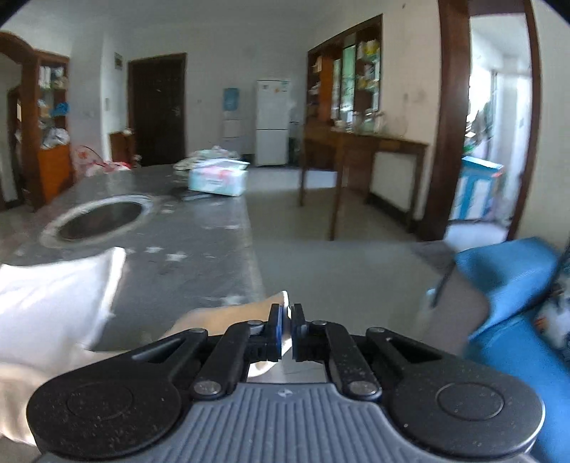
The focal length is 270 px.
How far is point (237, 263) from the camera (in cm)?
36.8
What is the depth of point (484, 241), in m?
2.008
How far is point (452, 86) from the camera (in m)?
1.337
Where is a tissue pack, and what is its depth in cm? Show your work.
Position in the image: (217, 180)
Edges: (215, 194), (220, 158)
Size in pixels = sqrt((220 - 215)**2 + (194 - 158)**2) = 36 px
Actual size ~ 8.6 cm
Distance = focal length * actual size / size in pixels = 270 * 8.6 / 36 = 64.5 cm
